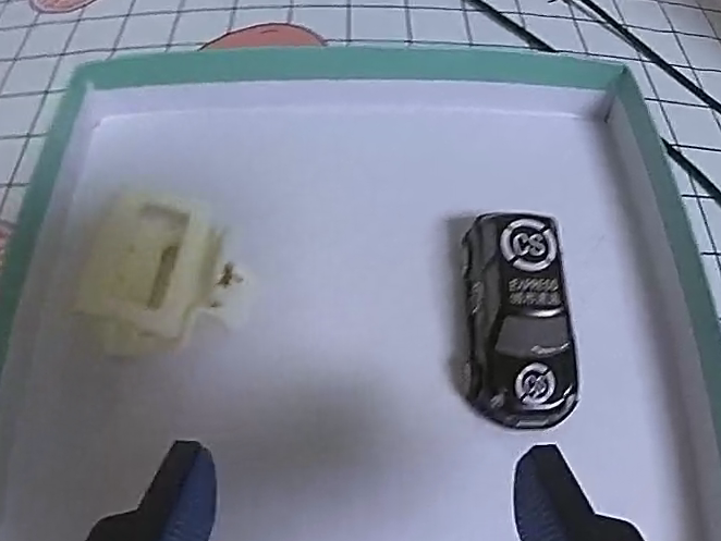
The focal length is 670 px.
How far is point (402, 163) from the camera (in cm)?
25.9
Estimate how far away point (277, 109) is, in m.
0.273
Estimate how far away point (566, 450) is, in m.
0.199
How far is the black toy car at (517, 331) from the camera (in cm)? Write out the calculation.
Real size ~ 6.8 cm
Endpoints: (516, 212), (519, 430)
Apparent size = sqrt((519 - 516)**2 + (430 - 212)**2) = 218 px
Distance from the camera = focal length * real size / apparent size = 670 * 6.8 / 218 = 20.9 cm
